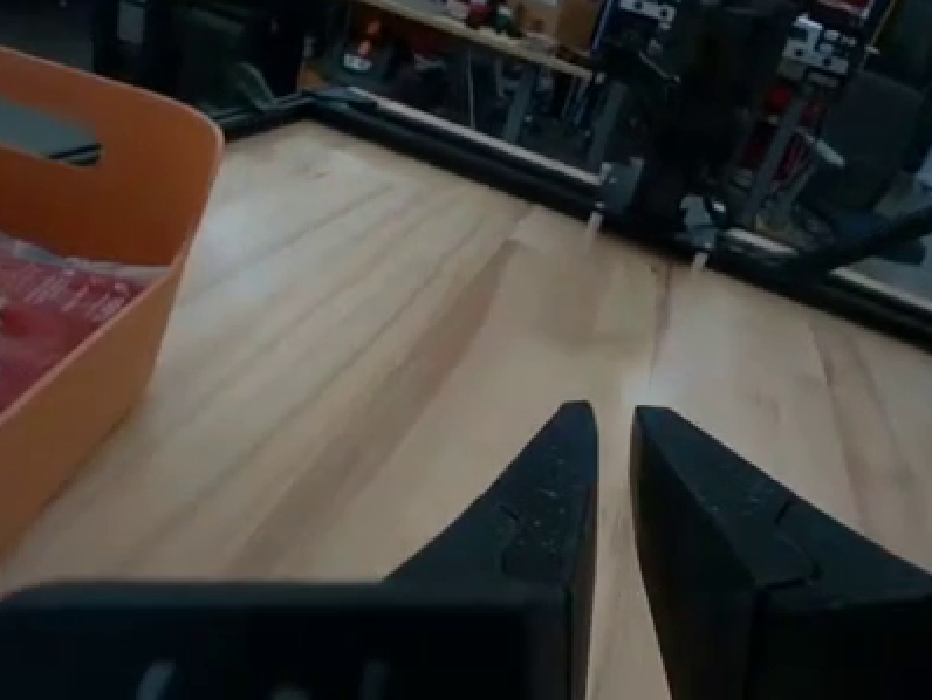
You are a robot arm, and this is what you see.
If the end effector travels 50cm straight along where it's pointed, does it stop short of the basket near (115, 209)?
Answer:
no
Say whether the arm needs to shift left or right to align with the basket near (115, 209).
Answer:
left
